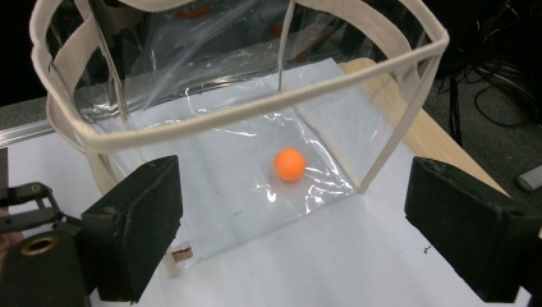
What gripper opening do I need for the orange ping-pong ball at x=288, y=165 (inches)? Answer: 1.5 inches
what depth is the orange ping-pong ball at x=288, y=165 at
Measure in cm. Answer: 34.1 centimetres
